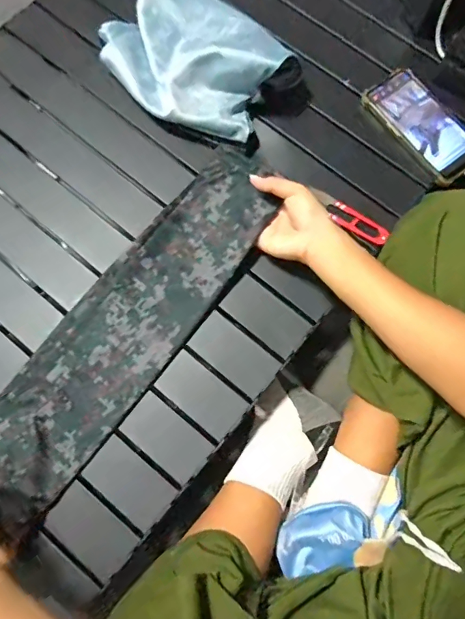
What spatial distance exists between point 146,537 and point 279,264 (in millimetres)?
331

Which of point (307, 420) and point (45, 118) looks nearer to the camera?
point (307, 420)

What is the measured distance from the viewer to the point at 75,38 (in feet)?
1.987

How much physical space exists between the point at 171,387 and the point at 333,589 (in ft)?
0.844

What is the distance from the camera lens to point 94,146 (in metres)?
0.563

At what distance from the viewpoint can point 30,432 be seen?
452 mm

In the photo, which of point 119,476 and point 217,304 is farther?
point 217,304

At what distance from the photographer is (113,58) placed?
55.7cm

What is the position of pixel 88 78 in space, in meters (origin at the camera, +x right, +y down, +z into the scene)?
(-0.191, -0.306, 0.585)

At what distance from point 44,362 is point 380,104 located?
52.2 cm

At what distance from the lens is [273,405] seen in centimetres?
51.8

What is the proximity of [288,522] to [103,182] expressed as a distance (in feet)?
1.519

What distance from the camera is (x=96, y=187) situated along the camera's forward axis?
0.548 m

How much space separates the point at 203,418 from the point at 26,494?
0.617 feet

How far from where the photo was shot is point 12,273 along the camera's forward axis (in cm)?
51.0

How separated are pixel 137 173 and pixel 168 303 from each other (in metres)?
0.184

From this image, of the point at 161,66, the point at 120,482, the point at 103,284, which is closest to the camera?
the point at 120,482

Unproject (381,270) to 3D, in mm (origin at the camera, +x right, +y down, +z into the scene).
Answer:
(149, -39, 420)

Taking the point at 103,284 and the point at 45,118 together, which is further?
the point at 45,118

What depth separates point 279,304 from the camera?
50.1cm

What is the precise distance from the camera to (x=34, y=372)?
474 mm

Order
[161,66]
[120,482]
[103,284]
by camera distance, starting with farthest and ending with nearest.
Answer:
[161,66], [103,284], [120,482]

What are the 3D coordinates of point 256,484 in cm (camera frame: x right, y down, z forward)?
(2.8, 19.8, 47.3)
